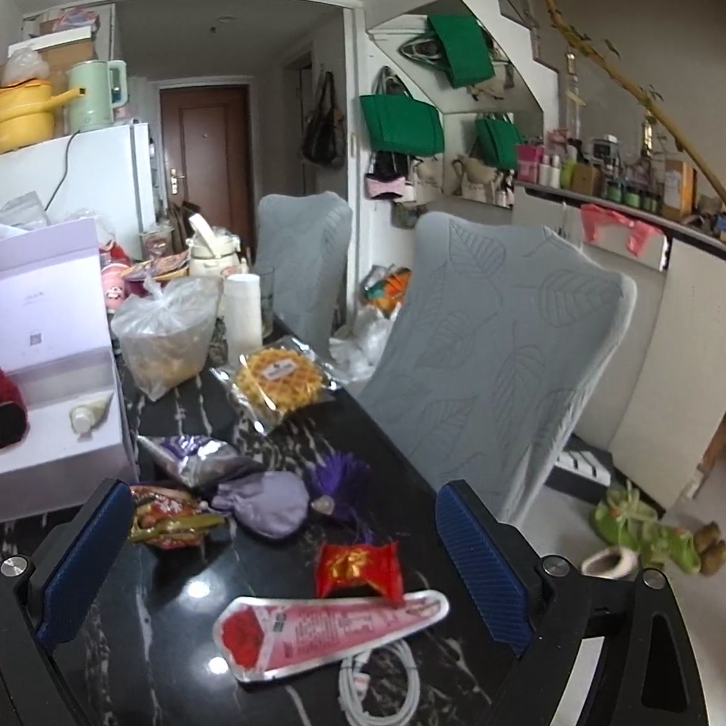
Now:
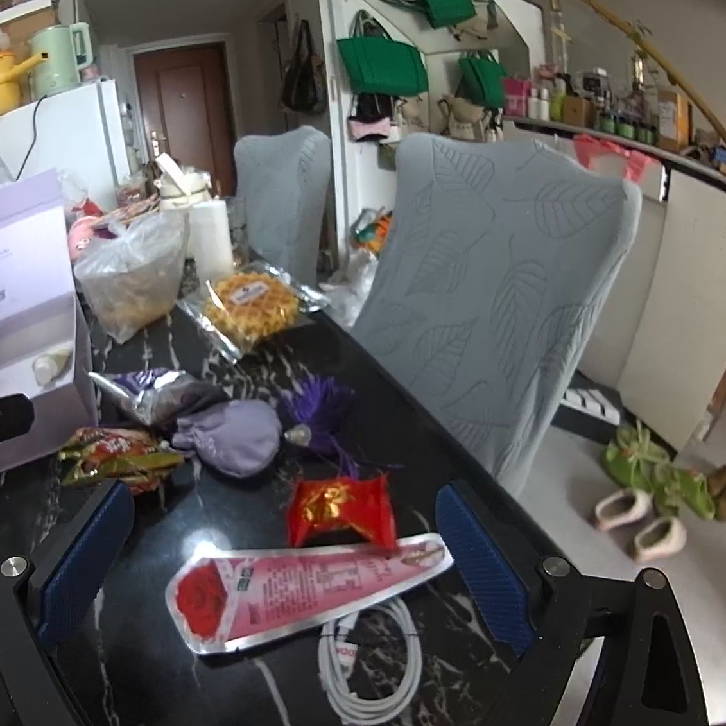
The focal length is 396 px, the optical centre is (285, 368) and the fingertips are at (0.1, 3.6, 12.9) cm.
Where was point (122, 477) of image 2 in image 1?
[172, 533]
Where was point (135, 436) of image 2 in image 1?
[179, 496]
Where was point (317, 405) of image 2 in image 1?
[338, 478]
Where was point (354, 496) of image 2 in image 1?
[371, 559]
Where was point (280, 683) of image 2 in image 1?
[307, 705]
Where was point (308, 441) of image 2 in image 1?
[331, 510]
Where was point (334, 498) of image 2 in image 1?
[356, 561]
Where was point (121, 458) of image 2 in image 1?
[173, 518]
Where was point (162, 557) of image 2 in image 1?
[206, 602]
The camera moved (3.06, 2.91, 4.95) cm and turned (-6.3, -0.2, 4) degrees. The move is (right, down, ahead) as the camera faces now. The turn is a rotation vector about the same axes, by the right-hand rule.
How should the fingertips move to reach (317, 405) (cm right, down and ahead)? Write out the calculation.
In image 1: (338, 478)
Lens distortion: too large to triangulate
Depth by eye ≈ 31.5 cm
Right of the camera = (x - centre x) × depth / focal length = (317 - 285) × 31.5 / 396 = 2.5 cm
Down from the camera = (y - centre y) × depth / focal length = (405 - 368) × 31.5 / 396 = 2.9 cm
Offset = (right, down, depth) - fingertips = (2.5, 2.9, 31.5) - (0.1, 3.6, 12.9) = (2.4, -0.7, 18.6) cm
Between the fingers? no
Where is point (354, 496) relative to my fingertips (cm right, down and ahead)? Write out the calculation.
In image 1: (371, 559)
Lens distortion: too large to triangulate
Depth by eye ≈ 21.1 cm
Right of the camera ≈ 3.8 cm
Down from the camera ≈ 7.1 cm
Offset = (right, down, depth) - fingertips = (3.8, 7.1, 21.1) - (0.1, 3.6, 12.9) = (3.7, 3.5, 8.2) cm
Between the fingers? no
